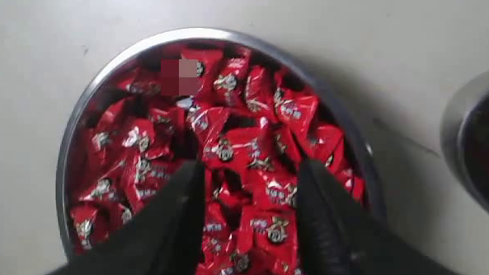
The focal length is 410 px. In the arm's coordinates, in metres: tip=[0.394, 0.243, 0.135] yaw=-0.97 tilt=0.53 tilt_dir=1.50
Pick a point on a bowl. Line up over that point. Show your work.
Bowl: at (188, 33)
Going straight down, the gripper lands at: (340, 129)
Gap right in the image ≈ -0.096 m
Gap up in the image ≈ 0.056 m
Image right, in the arm's axes = (cos(yaw), sin(yaw)) = (cos(-0.97), sin(-0.97)) = (0.565, -0.825)
Image up, in the arm's axes = (-sin(yaw), cos(yaw)) = (0.825, 0.565)
Move = gap right * image right + gap up * image up = -0.096 * (0.565, -0.825) + 0.056 * (0.825, 0.565) = (-0.008, 0.111) m
New position = tip + move = (0.394, 0.243) + (-0.008, 0.111) = (0.386, 0.354) m
Distance to move = sqrt((-0.008)^2 + 0.111^2) = 0.111 m
Lined up already (within 0.02 m)? 0.111 >= 0.02, so no
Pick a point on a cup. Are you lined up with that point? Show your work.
Cup: at (472, 147)
Going straight down, the gripper lands at: (340, 129)
Gap right in the image ≈ 0.063 m
Gap up in the image ≈ 0.004 m
Image right, in the arm's axes = (cos(yaw), sin(yaw)) = (cos(-0.97), sin(-0.97)) = (0.565, -0.825)
Image up, in the arm's axes = (-sin(yaw), cos(yaw)) = (0.825, 0.565)
Move = gap right * image right + gap up * image up = 0.063 * (0.565, -0.825) + 0.004 * (0.825, 0.565) = (0.039, -0.050) m
New position = tip + move = (0.394, 0.243) + (0.039, -0.050) = (0.433, 0.193) m
Distance to move = sqrt(0.039^2 + (-0.050)^2) = 0.063 m
Lined up (within 0.02 m)? 0.063 >= 0.02, so no
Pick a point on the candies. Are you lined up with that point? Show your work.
Candies: at (237, 139)
Going straight down, the gripper lands at: (340, 129)
Gap right in the image ≈ -0.065 m
Gap up in the image ≈ -0.011 m
Image right, in the arm's axes = (cos(yaw), sin(yaw)) = (cos(-0.97), sin(-0.97)) = (0.565, -0.825)
Image up, in the arm's axes = (-sin(yaw), cos(yaw)) = (0.825, 0.565)
Move = gap right * image right + gap up * image up = -0.065 * (0.565, -0.825) + (-0.011) * (0.825, 0.565) = (-0.046, 0.047) m
New position = tip + move = (0.394, 0.243) + (-0.046, 0.047) = (0.348, 0.290) m
Distance to move = sqrt((-0.046)^2 + 0.047^2) = 0.066 m
Lined up (within 0.02 m)? 0.066 >= 0.02, so no
